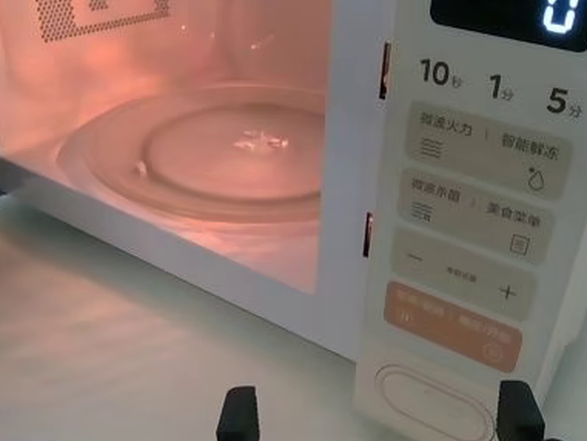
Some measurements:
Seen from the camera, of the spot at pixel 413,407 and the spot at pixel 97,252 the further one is the spot at pixel 97,252.
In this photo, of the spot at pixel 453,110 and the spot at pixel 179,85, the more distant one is the spot at pixel 179,85.
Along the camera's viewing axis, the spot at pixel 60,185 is 43.9 cm out.
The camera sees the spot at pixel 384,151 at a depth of 22.9 cm.
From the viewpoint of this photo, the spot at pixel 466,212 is 21.9 cm away.
